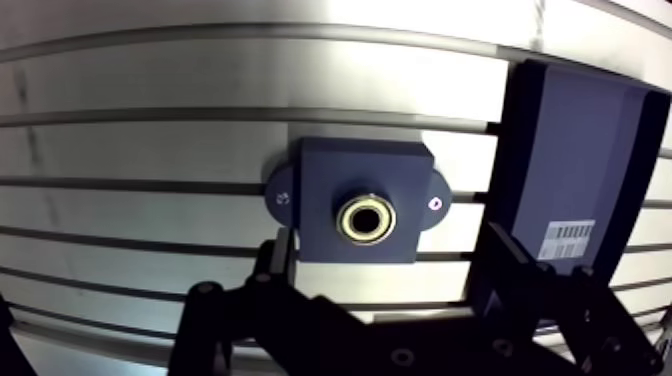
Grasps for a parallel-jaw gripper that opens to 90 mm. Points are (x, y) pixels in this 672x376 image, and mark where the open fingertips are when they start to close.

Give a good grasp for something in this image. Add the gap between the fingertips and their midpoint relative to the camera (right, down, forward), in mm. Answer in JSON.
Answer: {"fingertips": [[288, 195], [430, 201]], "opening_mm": 90, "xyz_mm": [25, 4, 239]}

